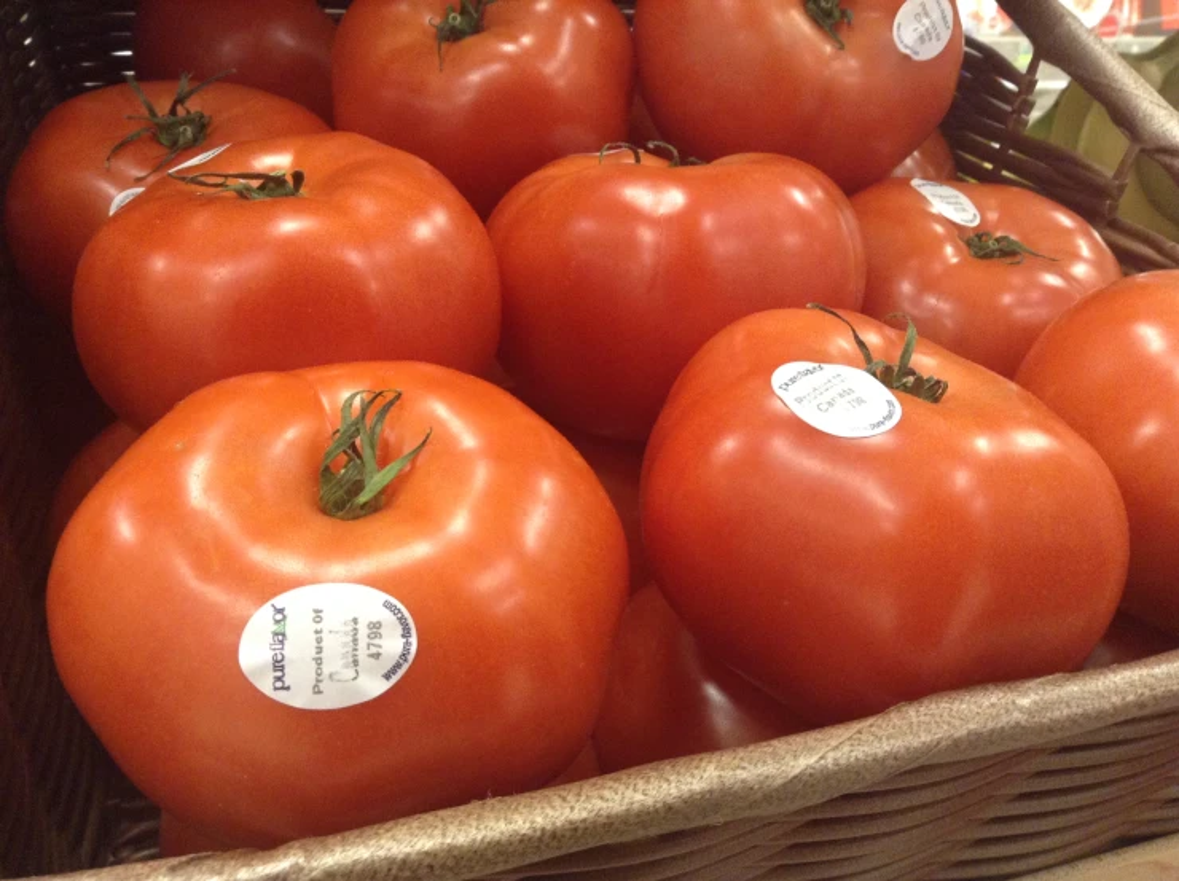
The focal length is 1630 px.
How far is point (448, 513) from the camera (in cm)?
24.4
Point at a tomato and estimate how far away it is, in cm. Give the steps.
Pixel: (411, 544)
Edges: (53, 644), (622, 563)
Size in the image = √((622 − 53)² + (644 − 563)²) = 575 px
Physical size ≈ 8.4 cm
Depth = focal length × physical size / size in the image = 1630 × 8.4 / 575 = 23.8 cm
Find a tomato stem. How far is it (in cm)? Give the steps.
Pixel: (902, 365)
Edges: (808, 303), (940, 399)
Size in the image = √((940 − 808)² + (399 − 303)²) = 163 px
Physical size ≈ 2.8 cm
Depth = focal length × physical size / size in the image = 1630 × 2.8 / 163 = 28.0 cm
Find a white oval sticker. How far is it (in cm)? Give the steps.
Pixel: (327, 646)
Edges: (238, 657), (416, 636)
Size in the image = √((416 − 238)² + (657 − 636)²) = 179 px
Physical size ≈ 2.5 cm
Depth = focal length × physical size / size in the image = 1630 × 2.5 / 179 = 22.8 cm
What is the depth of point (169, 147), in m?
0.35
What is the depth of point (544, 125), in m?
0.37
